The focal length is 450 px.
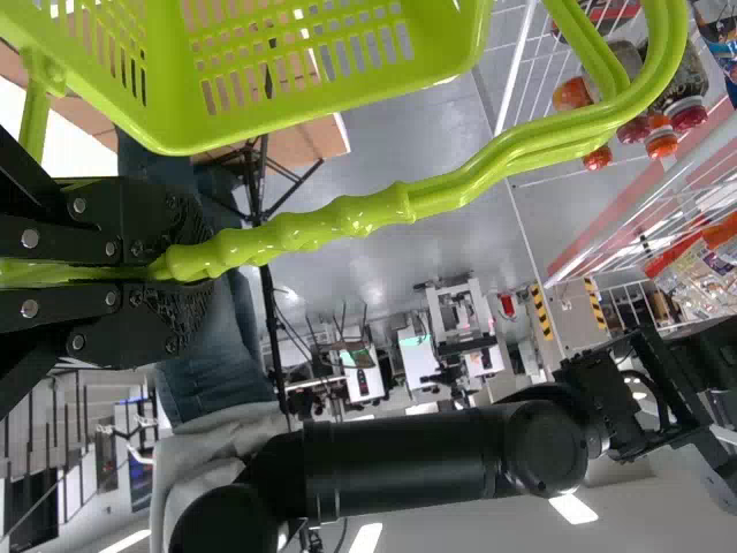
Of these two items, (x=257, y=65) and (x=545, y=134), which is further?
(x=257, y=65)

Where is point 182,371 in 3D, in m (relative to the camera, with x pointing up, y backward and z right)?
(-0.242, -1.097, -0.450)

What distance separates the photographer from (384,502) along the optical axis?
0.359m

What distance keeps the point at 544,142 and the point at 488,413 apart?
27.7cm

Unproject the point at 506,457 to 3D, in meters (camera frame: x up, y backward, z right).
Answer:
(-0.146, -0.353, 0.109)

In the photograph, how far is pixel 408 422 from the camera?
38.2 cm

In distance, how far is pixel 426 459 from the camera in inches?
14.08

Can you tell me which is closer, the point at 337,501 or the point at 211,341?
the point at 337,501

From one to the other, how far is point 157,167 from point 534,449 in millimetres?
1095

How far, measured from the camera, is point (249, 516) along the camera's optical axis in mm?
333

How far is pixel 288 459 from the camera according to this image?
1.215 ft

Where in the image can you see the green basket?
(299, 99)

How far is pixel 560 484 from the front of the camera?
0.347 m

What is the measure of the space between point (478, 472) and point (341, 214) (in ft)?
0.939

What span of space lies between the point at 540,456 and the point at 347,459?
0.495 ft

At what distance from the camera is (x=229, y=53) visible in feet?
1.119

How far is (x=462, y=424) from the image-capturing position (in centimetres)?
37.5
